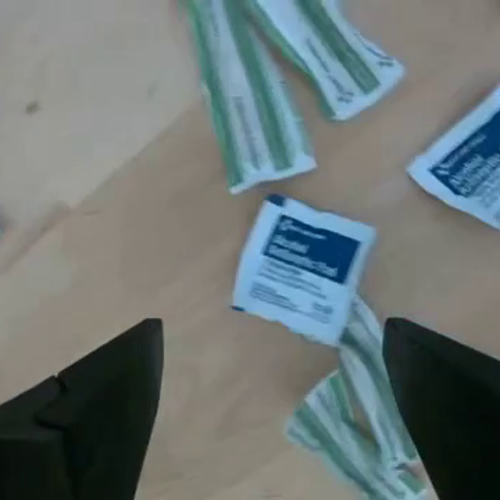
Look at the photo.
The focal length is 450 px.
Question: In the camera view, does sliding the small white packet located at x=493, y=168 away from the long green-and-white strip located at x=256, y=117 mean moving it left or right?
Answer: right

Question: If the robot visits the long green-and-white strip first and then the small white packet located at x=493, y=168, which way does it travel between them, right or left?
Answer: right

